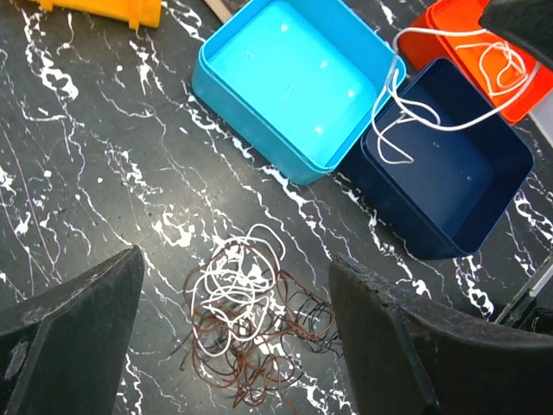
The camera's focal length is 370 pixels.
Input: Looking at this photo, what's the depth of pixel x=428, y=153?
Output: Approx. 0.511 m.
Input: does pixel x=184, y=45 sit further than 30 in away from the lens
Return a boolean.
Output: False
